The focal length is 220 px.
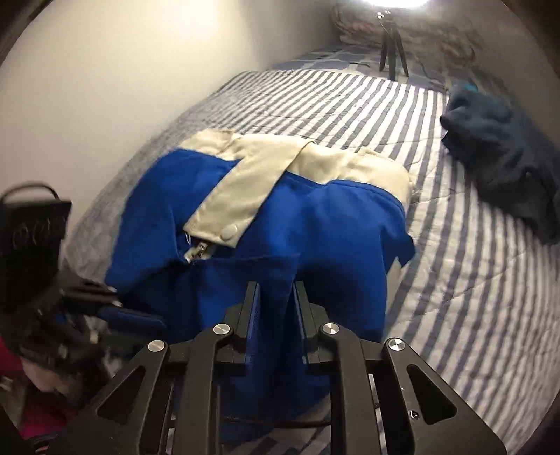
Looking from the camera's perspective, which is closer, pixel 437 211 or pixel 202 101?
pixel 437 211

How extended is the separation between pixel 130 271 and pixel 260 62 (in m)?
0.775

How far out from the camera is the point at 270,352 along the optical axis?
103mm

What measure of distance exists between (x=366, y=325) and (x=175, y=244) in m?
0.144

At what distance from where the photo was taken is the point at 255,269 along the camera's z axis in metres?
0.125

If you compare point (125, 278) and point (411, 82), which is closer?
point (125, 278)

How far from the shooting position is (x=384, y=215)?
12.7cm

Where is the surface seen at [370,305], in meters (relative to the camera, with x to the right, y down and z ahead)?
(0.052, 0.039, 0.103)

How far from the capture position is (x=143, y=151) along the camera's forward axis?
0.421m

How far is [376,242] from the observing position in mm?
116

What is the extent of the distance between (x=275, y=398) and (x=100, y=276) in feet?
1.039

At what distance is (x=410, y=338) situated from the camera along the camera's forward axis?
0.134 meters

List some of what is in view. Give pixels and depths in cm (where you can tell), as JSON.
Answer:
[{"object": "dark teal garment", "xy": [504, 147]}, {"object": "blue jacket", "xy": [315, 217], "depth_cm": 13.7}, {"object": "striped bed", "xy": [473, 280]}]

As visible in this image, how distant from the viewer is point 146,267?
5.78 inches

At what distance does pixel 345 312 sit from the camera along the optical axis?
0.107m

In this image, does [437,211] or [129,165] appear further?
[129,165]

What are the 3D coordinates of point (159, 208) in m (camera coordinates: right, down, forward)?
(-0.107, -0.023, 0.182)

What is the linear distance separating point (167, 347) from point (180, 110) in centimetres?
60.9
